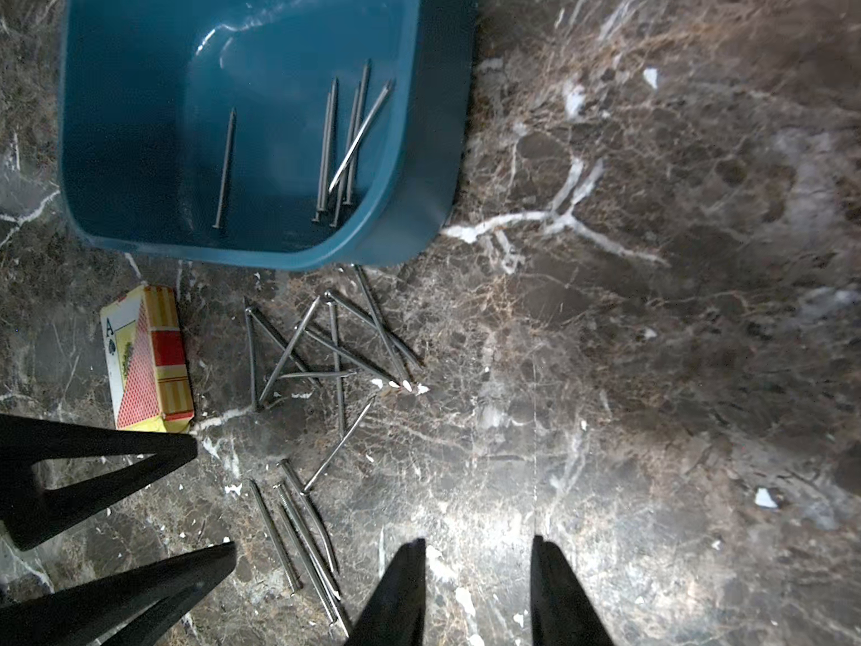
Question: distance left right from fingers to the box near [141, 329] (cm)?
Answer: 24.2 cm left, approximately.

